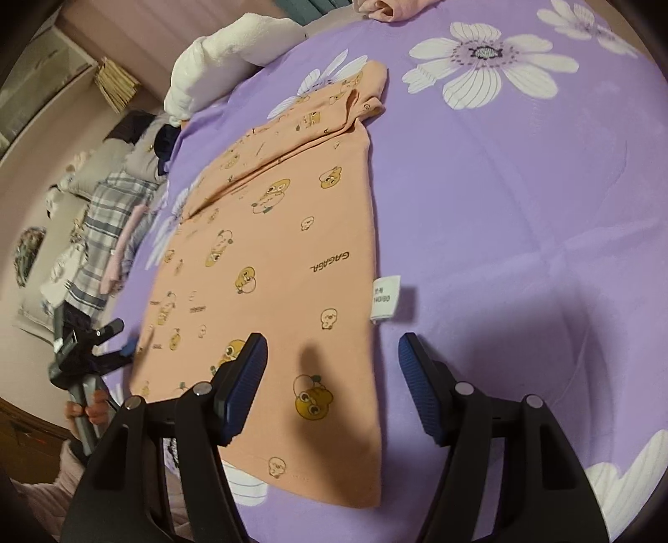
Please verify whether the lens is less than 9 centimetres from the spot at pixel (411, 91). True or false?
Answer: False
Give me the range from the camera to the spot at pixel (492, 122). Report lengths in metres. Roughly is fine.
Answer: 0.14 metres from the camera.
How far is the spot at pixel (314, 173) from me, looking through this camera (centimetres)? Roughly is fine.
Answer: 22 centimetres, roughly.
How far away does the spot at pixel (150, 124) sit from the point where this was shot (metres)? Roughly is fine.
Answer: It's 1.00 metres away.
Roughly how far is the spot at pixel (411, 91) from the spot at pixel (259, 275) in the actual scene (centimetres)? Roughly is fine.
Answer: About 23 centimetres.
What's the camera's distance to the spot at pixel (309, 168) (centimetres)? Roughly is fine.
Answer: It's roughly 23 centimetres from the lens.
